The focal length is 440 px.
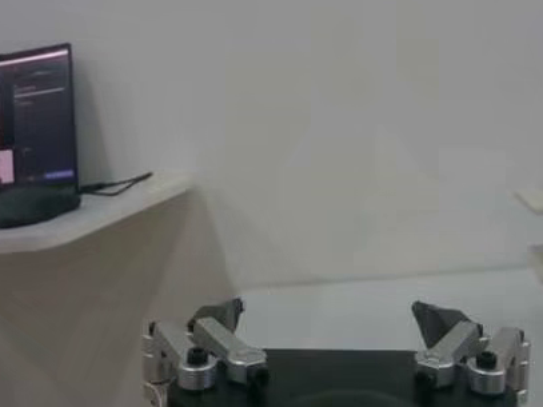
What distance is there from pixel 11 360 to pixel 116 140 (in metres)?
0.519

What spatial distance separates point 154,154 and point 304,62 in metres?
0.308

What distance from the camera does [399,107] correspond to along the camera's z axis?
677mm

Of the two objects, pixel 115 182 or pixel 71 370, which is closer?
pixel 115 182

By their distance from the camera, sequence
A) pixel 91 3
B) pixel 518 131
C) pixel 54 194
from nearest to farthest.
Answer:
pixel 54 194 < pixel 518 131 < pixel 91 3

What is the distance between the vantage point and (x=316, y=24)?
68.8 centimetres

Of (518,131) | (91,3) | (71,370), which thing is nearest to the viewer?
(518,131)

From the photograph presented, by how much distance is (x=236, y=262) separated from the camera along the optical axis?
0.790 m

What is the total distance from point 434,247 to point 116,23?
25.80 inches

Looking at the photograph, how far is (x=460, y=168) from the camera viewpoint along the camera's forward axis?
2.194ft

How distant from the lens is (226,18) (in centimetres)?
72.2

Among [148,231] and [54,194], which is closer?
[54,194]

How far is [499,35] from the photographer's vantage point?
2.047ft

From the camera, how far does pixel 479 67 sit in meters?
0.638

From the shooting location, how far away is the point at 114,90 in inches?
31.20

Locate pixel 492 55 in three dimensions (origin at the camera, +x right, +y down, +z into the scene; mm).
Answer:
(335, -224, 630)

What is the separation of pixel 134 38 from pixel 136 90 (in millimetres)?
86

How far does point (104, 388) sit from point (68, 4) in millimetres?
721

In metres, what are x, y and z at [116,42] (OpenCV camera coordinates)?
(-0.264, -0.277, 0.777)

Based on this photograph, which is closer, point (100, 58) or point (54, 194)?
point (54, 194)

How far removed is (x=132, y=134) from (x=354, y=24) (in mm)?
422

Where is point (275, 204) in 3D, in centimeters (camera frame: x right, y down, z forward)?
(0.8, 0.2, 75.5)

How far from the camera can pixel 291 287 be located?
2.484ft
